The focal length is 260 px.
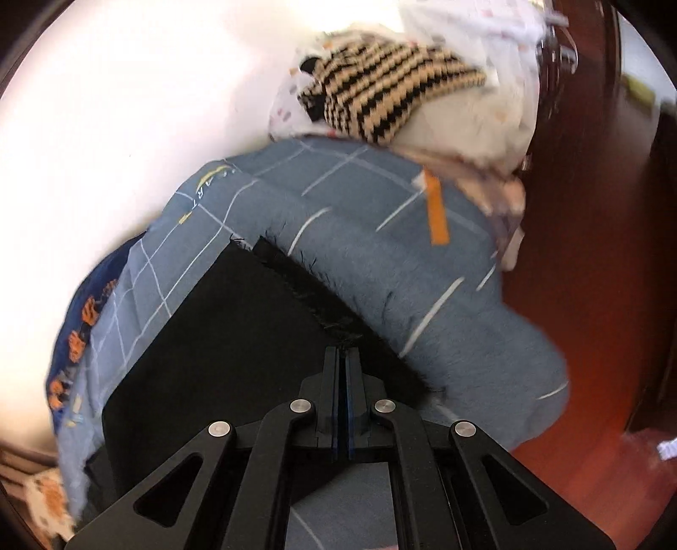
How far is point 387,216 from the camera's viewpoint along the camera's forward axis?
0.282 metres

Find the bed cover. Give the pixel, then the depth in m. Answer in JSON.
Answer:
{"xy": [381, 237], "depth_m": 0.193}

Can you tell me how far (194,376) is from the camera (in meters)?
0.175

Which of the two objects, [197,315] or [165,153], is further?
[165,153]

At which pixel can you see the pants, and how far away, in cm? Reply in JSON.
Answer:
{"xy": [237, 339], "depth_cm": 18.2}

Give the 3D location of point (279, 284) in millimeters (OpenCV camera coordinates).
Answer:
(-45, -2, 194)

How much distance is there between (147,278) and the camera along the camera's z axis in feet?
1.065

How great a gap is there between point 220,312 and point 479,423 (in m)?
0.200

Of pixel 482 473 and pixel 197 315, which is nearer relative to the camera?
pixel 482 473

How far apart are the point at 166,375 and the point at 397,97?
0.442 metres

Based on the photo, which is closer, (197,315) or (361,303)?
(361,303)

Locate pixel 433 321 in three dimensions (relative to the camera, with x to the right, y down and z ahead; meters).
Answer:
(0.056, 0.021, 0.149)

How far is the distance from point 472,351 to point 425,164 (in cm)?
27.6

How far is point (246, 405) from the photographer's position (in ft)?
0.514

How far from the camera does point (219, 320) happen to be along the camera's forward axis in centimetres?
19.4

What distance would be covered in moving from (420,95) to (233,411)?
44.4cm

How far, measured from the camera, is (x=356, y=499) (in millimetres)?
117

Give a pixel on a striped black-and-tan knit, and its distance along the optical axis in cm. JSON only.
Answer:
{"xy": [394, 97], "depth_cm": 30.3}

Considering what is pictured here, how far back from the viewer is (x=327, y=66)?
34.1cm

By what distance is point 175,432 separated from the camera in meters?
0.156
